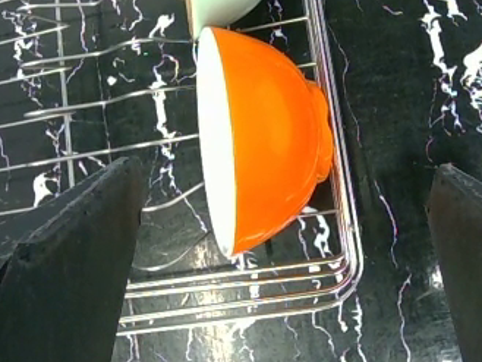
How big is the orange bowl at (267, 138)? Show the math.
Real span ≈ 9.5 cm
Edges: (257, 40), (274, 234)
Span in pixels = √((274 − 257)² + (234 − 40)²) = 195 px
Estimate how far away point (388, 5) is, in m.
0.376
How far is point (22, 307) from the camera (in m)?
0.085
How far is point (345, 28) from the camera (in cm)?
38.0
